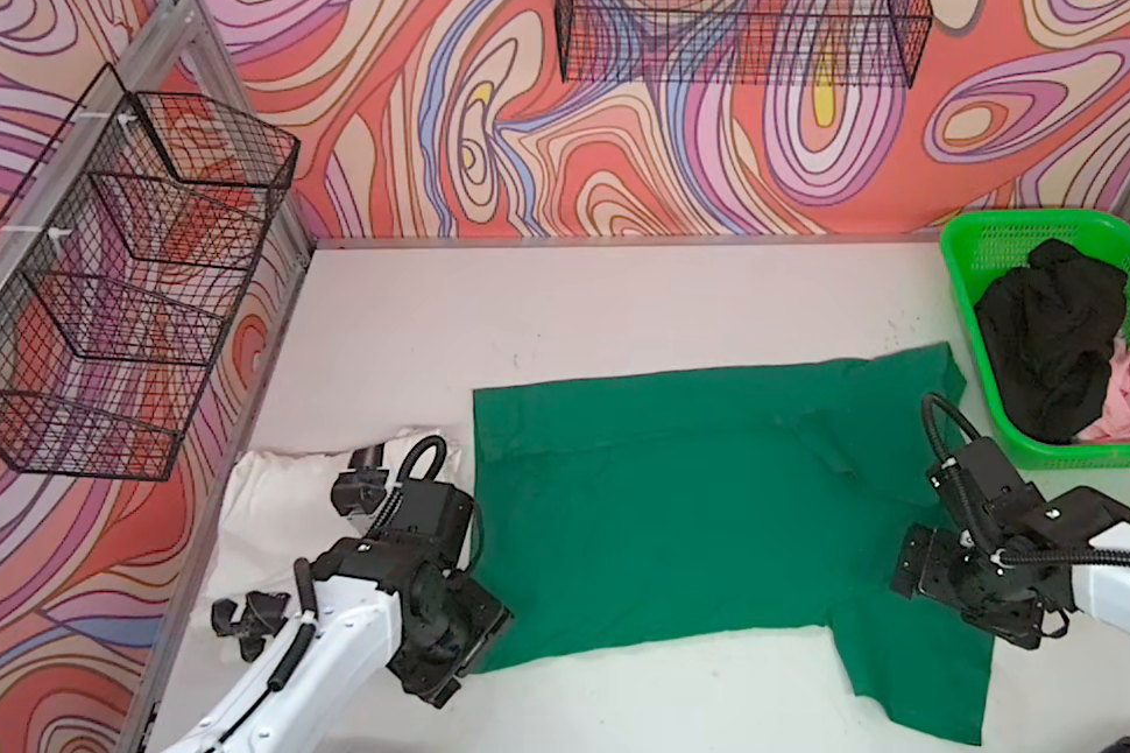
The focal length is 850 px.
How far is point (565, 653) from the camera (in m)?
0.85
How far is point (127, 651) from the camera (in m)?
0.87
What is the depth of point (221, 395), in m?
1.07
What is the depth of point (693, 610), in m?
0.88
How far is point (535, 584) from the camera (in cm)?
90.4
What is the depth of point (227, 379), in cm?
107.7
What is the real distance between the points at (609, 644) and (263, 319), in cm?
68.3
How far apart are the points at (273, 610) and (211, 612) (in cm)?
5.6
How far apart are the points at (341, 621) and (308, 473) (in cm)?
44.9
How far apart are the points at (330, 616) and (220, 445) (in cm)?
61.0
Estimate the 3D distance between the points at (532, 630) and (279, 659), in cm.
39.1
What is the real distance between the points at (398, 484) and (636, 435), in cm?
36.8
